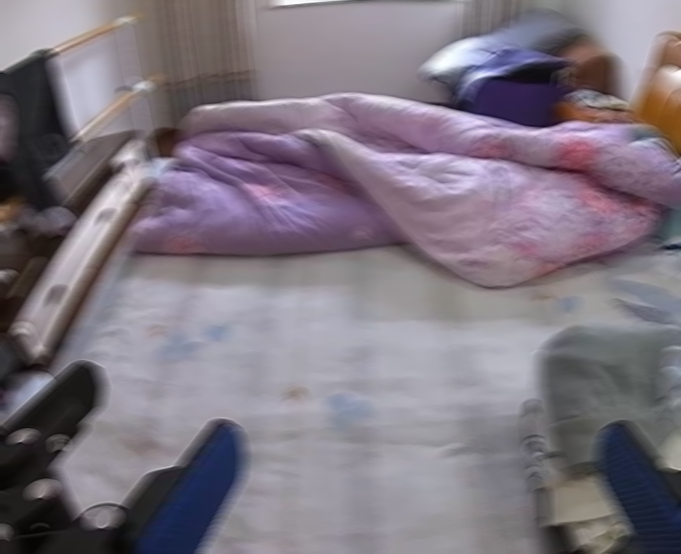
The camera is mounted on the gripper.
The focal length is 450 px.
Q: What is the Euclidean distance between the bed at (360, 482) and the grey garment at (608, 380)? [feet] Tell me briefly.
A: It comes to 1.4 ft.
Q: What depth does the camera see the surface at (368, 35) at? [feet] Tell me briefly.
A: That's 9.8 ft.
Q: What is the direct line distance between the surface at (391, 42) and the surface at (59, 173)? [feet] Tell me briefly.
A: 7.9 ft or so.
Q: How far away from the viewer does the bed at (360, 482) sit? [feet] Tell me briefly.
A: The camera is 2.3 ft from the bed at (360, 482).
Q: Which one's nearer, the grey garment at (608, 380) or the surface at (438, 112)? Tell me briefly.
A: The grey garment at (608, 380) is closest.
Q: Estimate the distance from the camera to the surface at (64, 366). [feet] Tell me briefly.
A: 3.1 ft or so.
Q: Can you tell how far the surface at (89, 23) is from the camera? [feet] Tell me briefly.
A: The camera is 7.2 ft from the surface at (89, 23).
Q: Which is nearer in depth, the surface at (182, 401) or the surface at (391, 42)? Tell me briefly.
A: It looks like the surface at (182, 401) is nearer.
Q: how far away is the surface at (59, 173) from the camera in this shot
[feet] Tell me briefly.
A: It's about 6.9 ft away.
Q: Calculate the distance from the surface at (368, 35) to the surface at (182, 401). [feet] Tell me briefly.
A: My estimate is 9.8 ft.
